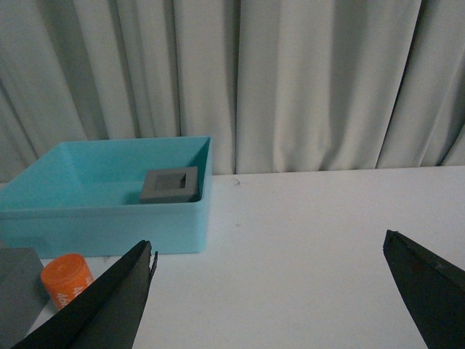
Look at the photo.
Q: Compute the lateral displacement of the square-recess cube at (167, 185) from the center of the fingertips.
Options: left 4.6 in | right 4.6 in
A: left 4.6 in
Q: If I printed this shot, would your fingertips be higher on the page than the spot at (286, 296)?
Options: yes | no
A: yes
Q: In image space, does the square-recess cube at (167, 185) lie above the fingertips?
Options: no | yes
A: yes
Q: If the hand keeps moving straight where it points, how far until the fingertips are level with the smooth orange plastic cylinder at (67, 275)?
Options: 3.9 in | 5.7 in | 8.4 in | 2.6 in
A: 5.7 in
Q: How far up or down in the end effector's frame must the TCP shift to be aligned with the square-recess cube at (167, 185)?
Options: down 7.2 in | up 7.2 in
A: down 7.2 in
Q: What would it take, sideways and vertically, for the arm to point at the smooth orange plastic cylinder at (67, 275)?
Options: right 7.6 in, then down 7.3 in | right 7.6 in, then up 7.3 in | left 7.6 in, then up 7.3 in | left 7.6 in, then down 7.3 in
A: left 7.6 in, then down 7.3 in
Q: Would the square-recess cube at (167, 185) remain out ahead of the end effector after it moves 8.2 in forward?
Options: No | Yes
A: Yes
